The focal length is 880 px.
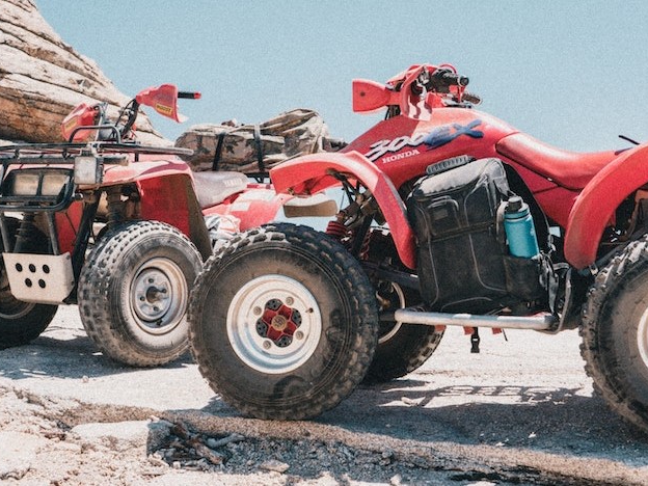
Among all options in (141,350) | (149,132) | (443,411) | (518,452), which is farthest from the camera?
(149,132)

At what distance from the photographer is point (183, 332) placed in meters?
5.55

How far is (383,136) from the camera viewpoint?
4.10 metres

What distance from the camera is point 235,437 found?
382 cm

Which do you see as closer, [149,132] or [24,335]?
[24,335]

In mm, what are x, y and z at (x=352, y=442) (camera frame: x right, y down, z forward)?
(119, 835, 3656)

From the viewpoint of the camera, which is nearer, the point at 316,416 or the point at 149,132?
the point at 316,416

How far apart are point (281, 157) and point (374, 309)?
13.7 ft

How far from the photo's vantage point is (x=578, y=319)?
12.0 ft

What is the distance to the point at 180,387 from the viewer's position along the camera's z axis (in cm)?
472

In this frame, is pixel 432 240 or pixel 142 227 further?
pixel 142 227

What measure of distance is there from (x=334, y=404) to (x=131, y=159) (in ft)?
10.7

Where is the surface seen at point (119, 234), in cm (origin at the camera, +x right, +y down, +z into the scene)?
(-124, -5, 531)

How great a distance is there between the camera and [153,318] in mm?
5467

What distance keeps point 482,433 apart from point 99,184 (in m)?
3.04

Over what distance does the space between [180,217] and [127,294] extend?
1.14m

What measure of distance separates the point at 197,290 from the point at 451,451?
4.30ft

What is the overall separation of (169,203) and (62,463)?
2.90m

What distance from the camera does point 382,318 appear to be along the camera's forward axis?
383 centimetres

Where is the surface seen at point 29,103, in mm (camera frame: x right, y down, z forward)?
(-6551, -3108, 19520)

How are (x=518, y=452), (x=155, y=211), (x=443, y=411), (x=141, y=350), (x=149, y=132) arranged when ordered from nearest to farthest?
(x=518, y=452) → (x=443, y=411) → (x=141, y=350) → (x=155, y=211) → (x=149, y=132)

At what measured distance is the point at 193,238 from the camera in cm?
626

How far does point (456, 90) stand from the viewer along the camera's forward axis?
162 inches
